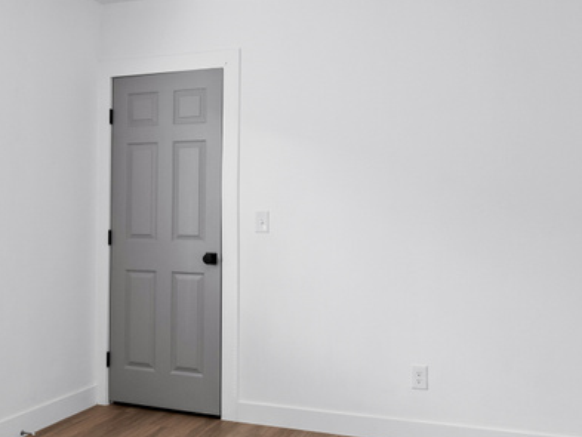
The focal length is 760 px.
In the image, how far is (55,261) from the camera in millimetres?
4210

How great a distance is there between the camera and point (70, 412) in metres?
4.32

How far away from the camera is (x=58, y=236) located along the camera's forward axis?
13.9 ft

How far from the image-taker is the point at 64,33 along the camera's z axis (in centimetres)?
428

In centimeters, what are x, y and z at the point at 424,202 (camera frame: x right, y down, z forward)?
(68, -9, 407)

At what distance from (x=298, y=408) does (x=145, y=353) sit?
98cm

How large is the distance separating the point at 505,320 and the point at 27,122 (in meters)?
2.66

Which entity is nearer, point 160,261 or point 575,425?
point 575,425

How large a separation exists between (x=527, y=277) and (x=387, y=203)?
78 cm

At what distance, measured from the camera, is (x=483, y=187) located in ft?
13.1

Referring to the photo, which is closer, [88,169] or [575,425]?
[575,425]

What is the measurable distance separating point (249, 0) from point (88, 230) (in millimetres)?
1680

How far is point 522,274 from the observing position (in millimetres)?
3919

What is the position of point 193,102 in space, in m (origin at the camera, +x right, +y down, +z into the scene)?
(-0.59, -0.69, 4.48)

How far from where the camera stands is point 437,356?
4036 mm

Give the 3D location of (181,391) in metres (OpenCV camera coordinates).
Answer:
(-0.66, 1.02, 4.48)

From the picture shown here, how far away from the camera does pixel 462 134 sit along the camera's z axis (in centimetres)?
402

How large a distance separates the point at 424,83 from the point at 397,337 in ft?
4.40

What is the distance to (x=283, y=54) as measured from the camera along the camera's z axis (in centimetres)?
433

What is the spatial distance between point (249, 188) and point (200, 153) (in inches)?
14.6
